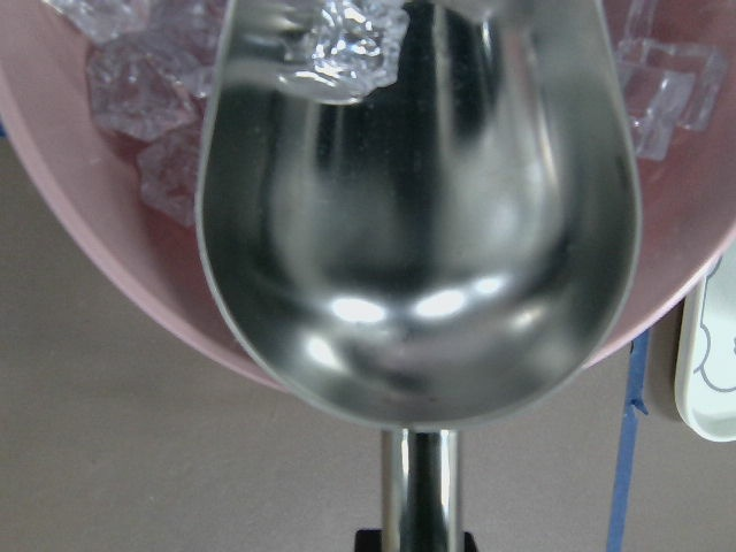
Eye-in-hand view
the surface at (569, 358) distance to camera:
123 mm.
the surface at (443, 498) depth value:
112 mm.
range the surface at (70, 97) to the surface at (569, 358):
129 mm.
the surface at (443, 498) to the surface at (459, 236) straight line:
63 mm.
